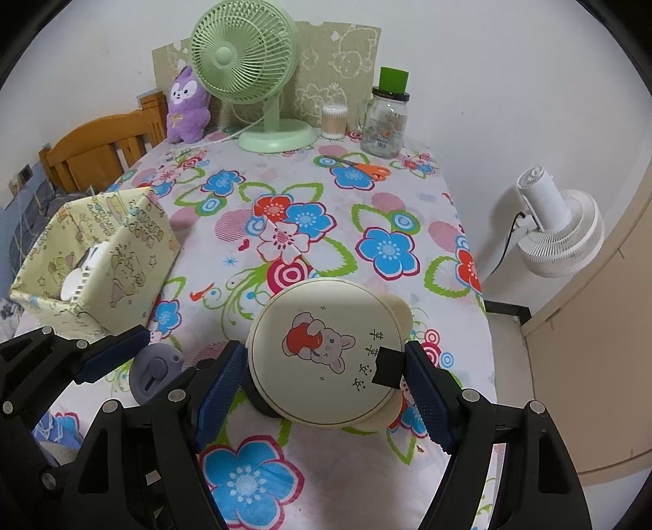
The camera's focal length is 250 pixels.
<question>Order the spot at pixel (181, 149) and the lid @ (326, 351) by distance to the camera: which is closest?</question>
<answer>The lid @ (326, 351)</answer>
<question>Order the spot at pixel (230, 467) and the spot at pixel (459, 266) by distance to the camera: which is closest?</question>
<answer>The spot at pixel (230, 467)</answer>
<question>Order the spot at pixel (278, 79) and the spot at pixel (247, 413) by distance to the camera: which is closest?</question>
<answer>The spot at pixel (247, 413)</answer>
<question>How far from the camera would you say the spot at pixel (250, 216) is (cm)? Roughly is fine.</question>
<answer>About 32 cm</answer>
<question>the depth at the spot at pixel (455, 267) (cm)? Roughly is fine.</question>
<answer>About 29 cm</answer>
